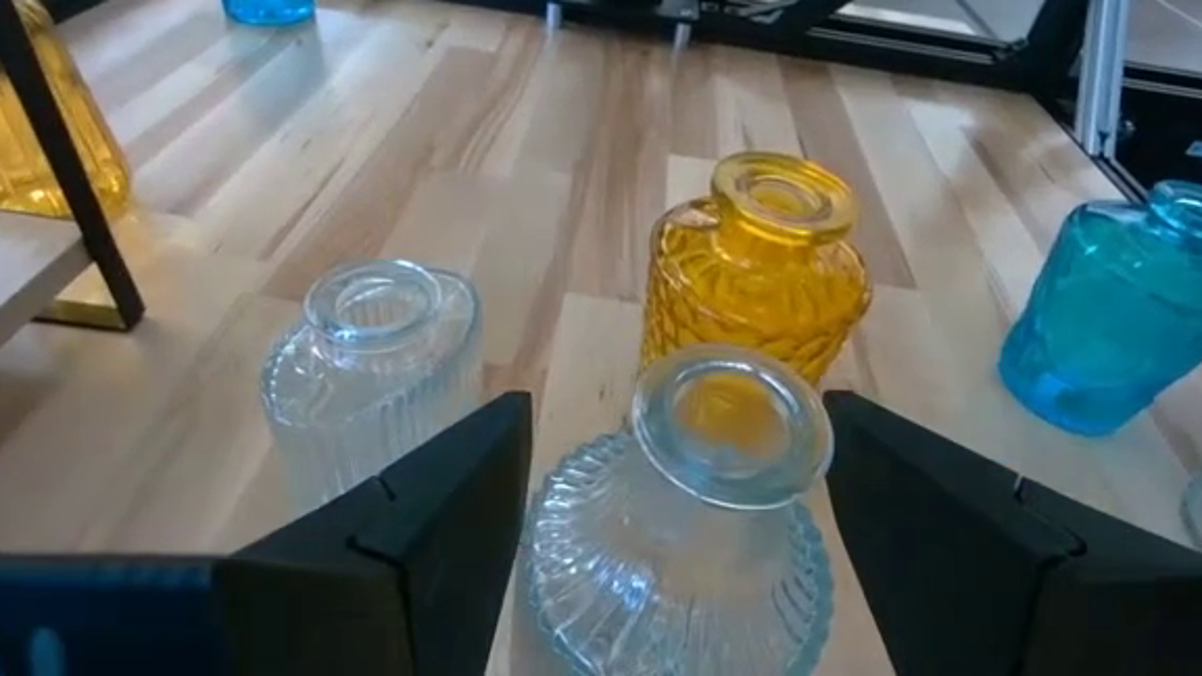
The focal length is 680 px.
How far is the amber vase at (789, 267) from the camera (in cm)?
21.4
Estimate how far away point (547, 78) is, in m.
0.48
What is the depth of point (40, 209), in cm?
28.2
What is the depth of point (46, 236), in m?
0.23
